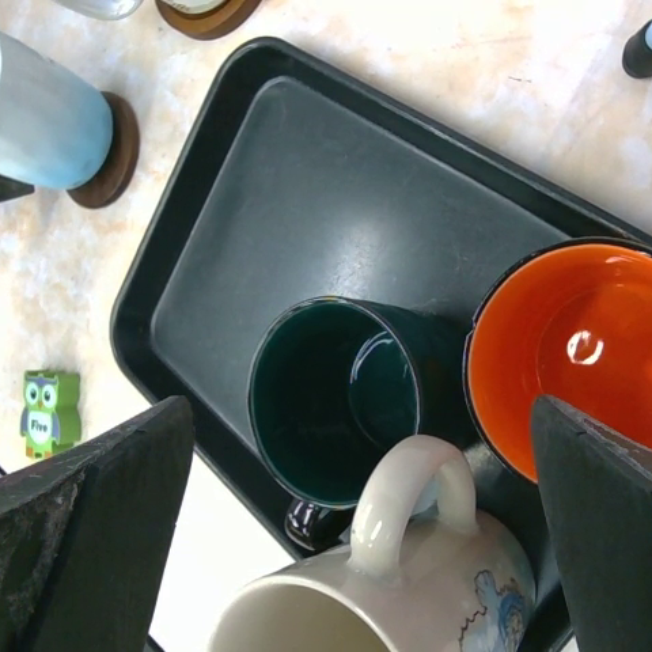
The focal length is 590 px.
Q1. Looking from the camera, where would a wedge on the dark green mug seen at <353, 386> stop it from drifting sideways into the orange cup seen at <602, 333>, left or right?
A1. right

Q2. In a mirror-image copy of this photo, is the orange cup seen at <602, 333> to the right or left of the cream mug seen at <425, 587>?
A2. left

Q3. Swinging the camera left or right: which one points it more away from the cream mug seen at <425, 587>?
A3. left

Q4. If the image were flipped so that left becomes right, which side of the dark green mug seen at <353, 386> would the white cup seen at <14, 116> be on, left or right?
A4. right

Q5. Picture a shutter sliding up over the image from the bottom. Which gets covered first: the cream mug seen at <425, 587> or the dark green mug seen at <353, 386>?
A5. the cream mug

